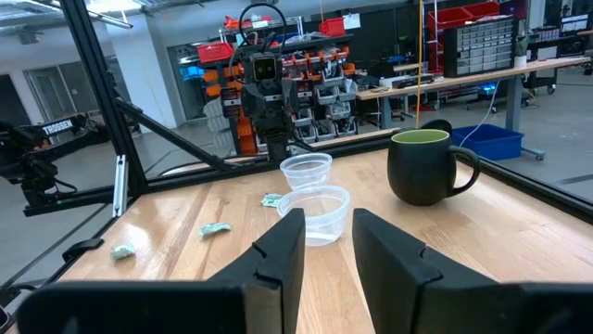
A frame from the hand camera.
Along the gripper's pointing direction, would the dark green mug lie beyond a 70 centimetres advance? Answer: No.
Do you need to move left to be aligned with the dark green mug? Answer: No.
